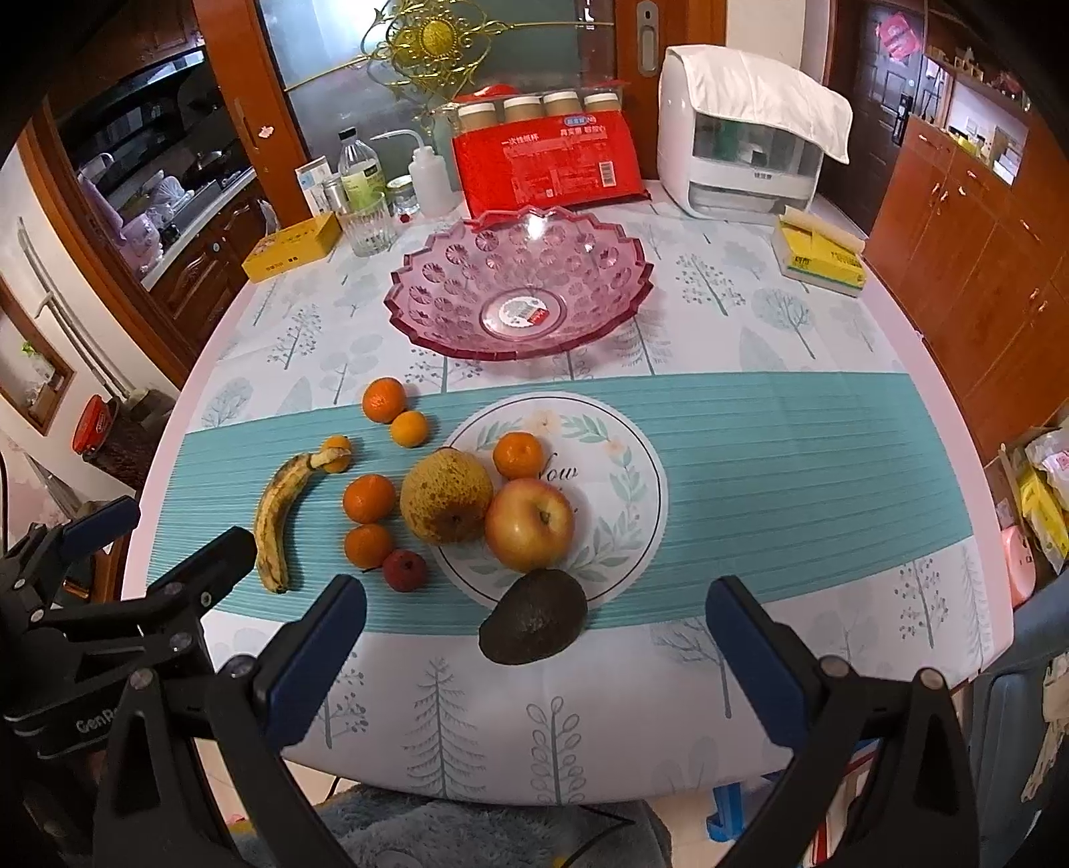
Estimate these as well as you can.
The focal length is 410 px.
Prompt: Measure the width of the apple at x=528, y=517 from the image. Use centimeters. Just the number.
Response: 6.1

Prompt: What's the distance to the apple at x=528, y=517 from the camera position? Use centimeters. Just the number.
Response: 26.3

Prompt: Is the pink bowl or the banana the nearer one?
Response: banana

